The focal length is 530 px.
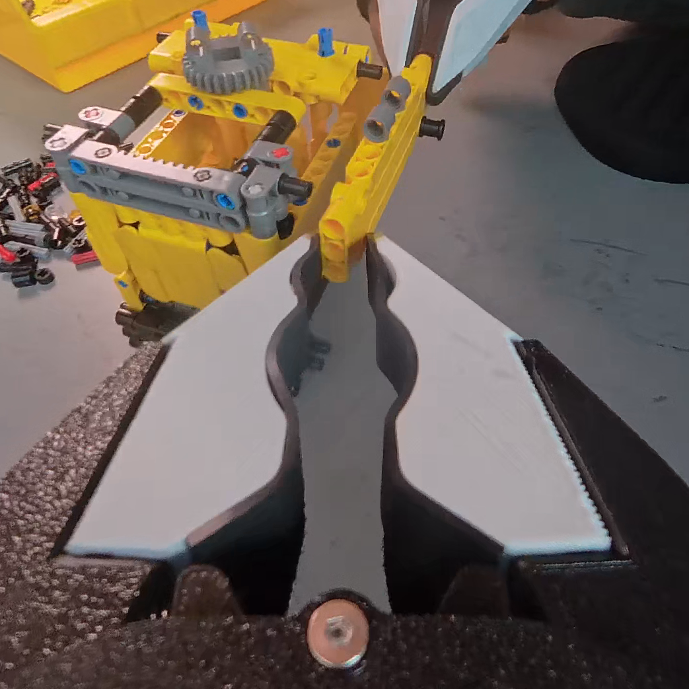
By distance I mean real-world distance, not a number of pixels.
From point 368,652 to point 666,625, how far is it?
0.106 ft

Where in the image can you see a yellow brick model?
[199,156]

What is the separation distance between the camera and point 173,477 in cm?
7.4

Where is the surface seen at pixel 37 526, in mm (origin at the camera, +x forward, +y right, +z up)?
(69, -38, -22)

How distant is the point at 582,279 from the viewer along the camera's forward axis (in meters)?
0.240

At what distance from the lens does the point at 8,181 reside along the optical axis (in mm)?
284

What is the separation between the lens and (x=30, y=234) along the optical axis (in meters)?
0.263

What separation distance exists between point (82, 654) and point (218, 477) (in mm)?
24

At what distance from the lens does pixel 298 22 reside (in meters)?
0.391

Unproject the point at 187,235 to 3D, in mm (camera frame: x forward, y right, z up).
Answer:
(163, -49, 35)

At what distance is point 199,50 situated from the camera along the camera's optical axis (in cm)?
15.5

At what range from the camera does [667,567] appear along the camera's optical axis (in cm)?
6.4

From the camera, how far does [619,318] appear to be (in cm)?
22.7

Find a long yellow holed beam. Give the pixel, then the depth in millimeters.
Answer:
(371,170), 138 millimeters
